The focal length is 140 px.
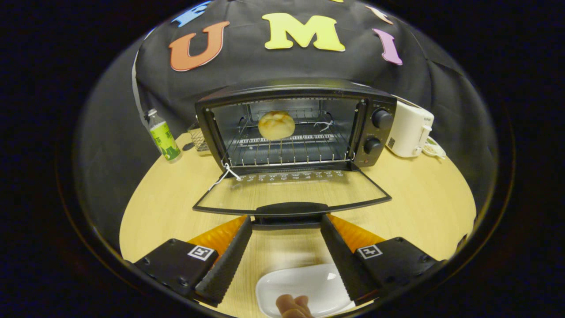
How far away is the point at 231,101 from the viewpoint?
0.575ft

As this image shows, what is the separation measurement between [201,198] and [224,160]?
0.334ft

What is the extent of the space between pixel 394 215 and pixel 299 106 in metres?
0.394

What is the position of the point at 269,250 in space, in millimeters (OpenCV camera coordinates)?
(-25, 144, 177)

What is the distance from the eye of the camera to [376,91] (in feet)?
0.574

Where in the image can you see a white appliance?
(409,127)

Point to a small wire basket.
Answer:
[198, 139]

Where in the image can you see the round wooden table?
(419, 194)

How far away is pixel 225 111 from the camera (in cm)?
24.2

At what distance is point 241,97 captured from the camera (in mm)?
171

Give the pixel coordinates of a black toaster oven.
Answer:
[295,126]

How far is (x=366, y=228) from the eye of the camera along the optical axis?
0.621 ft

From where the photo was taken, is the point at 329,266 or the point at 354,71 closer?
the point at 329,266

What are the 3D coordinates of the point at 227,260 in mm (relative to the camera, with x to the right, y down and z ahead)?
(-40, 74, 71)

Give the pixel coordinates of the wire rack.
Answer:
(286, 150)

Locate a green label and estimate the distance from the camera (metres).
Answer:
(164, 137), 0.302 metres

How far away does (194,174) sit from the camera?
0.317m

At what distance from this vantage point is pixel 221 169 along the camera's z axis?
27.1cm

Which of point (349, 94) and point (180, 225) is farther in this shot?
point (180, 225)

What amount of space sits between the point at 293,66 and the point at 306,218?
569mm

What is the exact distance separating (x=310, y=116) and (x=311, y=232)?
353 mm

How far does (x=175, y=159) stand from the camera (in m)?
0.362
